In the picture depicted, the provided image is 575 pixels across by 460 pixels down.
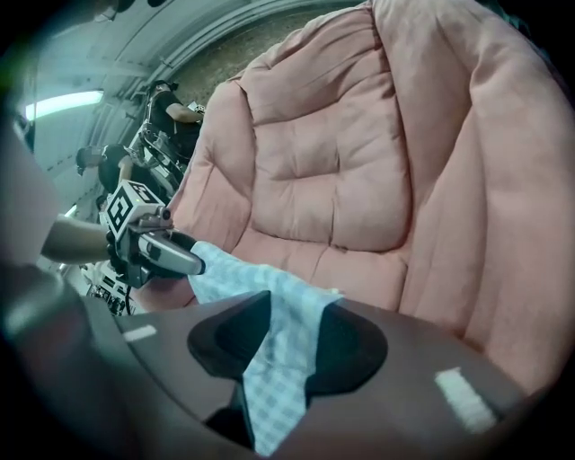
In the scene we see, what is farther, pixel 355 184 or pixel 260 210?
pixel 260 210

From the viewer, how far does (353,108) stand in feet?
0.56

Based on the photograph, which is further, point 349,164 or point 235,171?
point 235,171

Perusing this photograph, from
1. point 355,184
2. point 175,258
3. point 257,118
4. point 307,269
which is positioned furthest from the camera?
point 257,118

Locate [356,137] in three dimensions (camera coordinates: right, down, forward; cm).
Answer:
(10.4, -14.2, 18.2)

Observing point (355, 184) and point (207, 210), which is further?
point (207, 210)

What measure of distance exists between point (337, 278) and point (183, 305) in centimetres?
34.6

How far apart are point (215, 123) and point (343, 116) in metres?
0.34

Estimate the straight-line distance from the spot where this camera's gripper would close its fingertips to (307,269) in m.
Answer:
0.17

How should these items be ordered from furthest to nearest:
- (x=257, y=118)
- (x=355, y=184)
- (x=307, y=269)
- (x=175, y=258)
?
(x=257, y=118)
(x=307, y=269)
(x=355, y=184)
(x=175, y=258)

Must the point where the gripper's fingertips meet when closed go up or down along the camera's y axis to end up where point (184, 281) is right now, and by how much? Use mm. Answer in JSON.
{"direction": "down", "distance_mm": 77}

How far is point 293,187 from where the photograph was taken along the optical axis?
31.0 cm

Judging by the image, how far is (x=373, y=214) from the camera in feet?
0.59

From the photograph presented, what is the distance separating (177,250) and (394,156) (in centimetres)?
32.6

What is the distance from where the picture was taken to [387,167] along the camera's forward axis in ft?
0.52

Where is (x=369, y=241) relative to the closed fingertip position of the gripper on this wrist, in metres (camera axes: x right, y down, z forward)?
(0.129, -0.028, 0.086)

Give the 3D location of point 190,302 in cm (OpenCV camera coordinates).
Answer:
(-23.8, 18.2, 25.0)

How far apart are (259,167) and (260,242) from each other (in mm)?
196

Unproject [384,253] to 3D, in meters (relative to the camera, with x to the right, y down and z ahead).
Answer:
(0.140, 0.042, 0.176)

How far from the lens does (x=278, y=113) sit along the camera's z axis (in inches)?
10.64

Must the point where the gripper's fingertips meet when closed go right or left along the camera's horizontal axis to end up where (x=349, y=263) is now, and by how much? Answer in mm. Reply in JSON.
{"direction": "right", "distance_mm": 104}

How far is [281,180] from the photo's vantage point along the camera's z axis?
31.7cm

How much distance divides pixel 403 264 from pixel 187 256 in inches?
11.14

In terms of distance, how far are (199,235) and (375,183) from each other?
14.18 inches

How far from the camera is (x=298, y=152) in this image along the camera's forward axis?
0.28m

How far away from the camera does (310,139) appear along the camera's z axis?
9.87 inches

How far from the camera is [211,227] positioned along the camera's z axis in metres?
0.30
